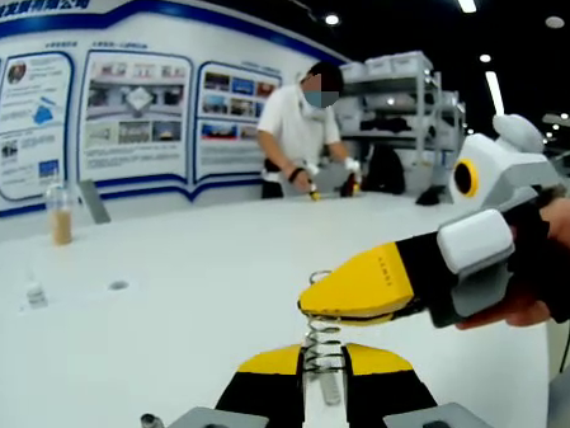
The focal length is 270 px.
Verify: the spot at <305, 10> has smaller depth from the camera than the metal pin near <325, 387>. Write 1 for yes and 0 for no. 0
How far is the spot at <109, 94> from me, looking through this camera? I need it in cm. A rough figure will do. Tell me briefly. The spot at <109, 94> sits 160 centimeters from the camera.
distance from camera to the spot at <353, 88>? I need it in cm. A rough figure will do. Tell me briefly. Relative to the camera, the spot at <353, 88> sits at a depth of 256 centimeters.
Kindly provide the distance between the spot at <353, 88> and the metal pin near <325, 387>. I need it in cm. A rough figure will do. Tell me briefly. The distance separating the spot at <353, 88> and the metal pin near <325, 387> is roughly 286 centimeters.
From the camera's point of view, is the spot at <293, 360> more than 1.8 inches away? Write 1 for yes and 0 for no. 1
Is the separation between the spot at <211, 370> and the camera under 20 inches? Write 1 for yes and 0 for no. 1
